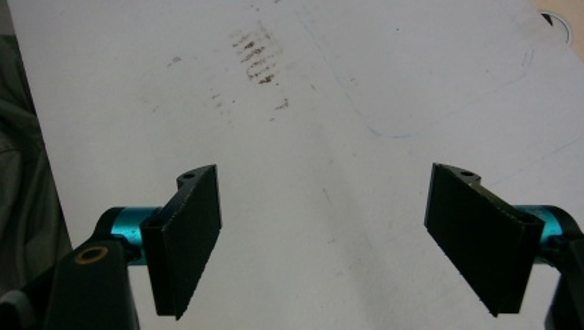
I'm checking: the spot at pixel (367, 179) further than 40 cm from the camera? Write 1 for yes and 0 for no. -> 0
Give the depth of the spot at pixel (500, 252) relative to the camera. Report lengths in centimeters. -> About 7.0 cm.
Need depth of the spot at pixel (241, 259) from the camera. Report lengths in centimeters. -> Close to 26.2 cm.
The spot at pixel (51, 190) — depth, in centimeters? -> Approximately 34.6 cm.
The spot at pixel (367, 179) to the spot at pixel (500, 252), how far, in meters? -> roughly 0.198 m
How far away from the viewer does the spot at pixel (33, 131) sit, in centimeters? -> Close to 35.6 cm.
